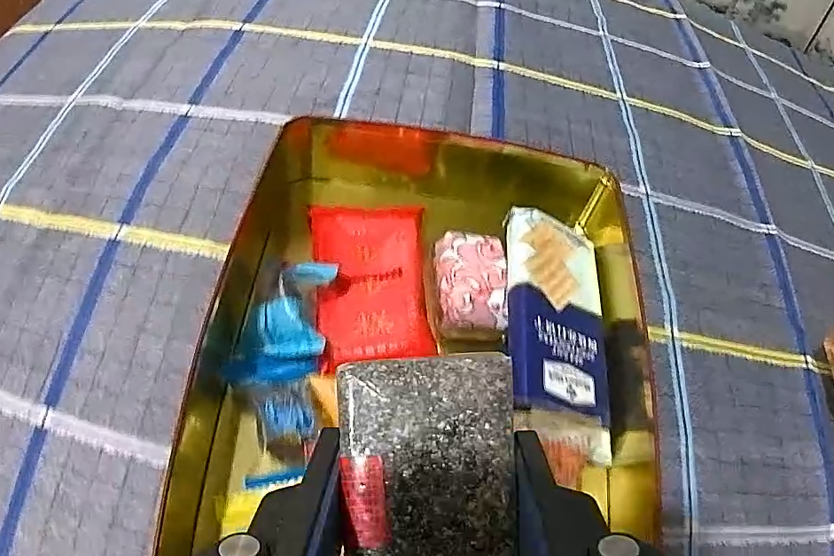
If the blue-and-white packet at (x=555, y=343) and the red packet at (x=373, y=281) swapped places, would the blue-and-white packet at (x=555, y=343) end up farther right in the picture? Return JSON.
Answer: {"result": "no"}
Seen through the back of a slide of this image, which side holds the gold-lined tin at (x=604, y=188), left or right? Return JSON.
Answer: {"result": "left"}
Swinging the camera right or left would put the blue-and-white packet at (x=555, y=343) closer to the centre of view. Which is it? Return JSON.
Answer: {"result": "right"}
